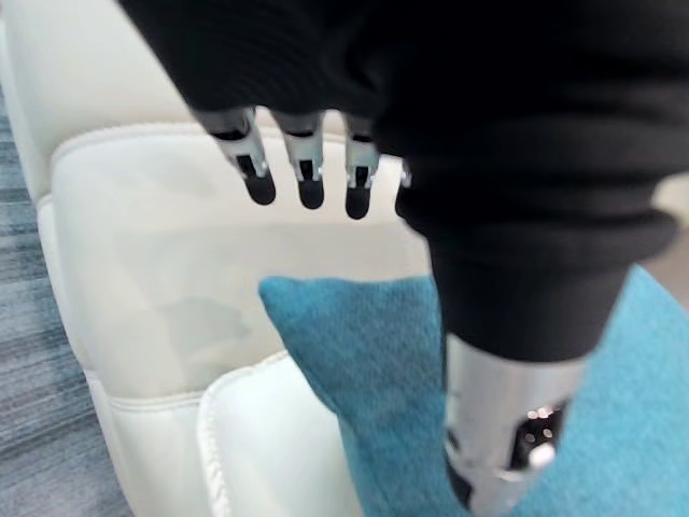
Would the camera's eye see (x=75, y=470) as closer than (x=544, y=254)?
No

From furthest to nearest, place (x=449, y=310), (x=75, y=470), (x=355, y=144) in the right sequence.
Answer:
1. (x=75, y=470)
2. (x=355, y=144)
3. (x=449, y=310)

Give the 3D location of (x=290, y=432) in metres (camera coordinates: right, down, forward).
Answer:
(-0.038, 0.099, 0.196)

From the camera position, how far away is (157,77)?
0.201 meters

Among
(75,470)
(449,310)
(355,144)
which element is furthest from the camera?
(75,470)

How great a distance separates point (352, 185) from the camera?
16.6 cm

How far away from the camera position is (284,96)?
67 mm

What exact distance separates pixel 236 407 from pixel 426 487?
130 mm

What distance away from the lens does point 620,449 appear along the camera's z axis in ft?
0.542

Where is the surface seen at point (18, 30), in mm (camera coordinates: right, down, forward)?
(-186, -132, 174)

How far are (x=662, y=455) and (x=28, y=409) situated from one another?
0.652 metres

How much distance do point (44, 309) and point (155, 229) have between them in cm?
39.6

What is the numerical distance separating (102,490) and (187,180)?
534 millimetres

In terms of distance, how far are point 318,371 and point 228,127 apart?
12.6 centimetres

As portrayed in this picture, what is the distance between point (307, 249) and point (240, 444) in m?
0.145

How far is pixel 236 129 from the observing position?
0.321 feet

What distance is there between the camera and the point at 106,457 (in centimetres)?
48.0

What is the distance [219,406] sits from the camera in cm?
21.1

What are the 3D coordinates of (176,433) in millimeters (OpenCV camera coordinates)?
(-108, 100, 198)

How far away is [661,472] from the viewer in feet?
0.517

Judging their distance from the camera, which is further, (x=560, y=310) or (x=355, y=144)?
(x=355, y=144)

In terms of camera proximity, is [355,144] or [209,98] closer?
[209,98]

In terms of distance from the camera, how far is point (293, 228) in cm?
26.1
